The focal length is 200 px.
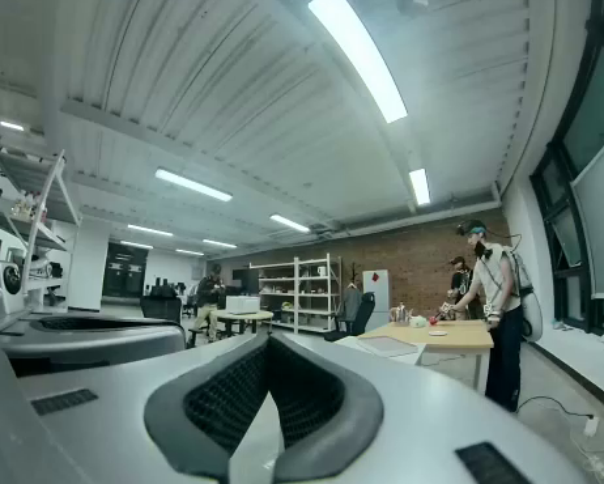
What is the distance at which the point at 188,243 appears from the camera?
222.59 inches

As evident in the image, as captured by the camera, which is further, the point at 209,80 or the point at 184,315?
the point at 184,315

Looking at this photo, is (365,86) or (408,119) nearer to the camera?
(365,86)

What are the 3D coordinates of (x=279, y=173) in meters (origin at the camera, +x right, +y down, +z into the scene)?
(-0.333, -1.047, 2.897)

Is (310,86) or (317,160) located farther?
(317,160)

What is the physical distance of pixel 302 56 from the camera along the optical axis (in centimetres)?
121.9

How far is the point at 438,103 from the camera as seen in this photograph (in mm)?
1615

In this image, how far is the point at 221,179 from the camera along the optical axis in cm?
295.6

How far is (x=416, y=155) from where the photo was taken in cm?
246.8

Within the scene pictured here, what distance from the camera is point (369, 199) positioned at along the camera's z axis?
12.717 ft

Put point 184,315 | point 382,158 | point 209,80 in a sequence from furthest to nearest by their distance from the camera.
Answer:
point 184,315 > point 382,158 > point 209,80

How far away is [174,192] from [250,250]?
11.360 ft

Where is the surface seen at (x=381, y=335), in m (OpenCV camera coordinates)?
(0.673, 0.774, 1.548)

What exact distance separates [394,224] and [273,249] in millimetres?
3836

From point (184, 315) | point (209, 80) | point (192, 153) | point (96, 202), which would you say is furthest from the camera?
point (184, 315)

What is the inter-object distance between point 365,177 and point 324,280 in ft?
9.505

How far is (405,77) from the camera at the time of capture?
138.1 cm

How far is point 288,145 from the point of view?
2.312 m

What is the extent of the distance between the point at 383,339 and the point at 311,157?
2.260 metres

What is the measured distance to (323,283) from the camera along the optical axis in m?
5.112

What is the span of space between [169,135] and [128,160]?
977mm

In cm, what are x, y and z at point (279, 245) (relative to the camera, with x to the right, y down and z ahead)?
(-72.3, 10.5, 625.4)

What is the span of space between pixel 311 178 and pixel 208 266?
4.674 m
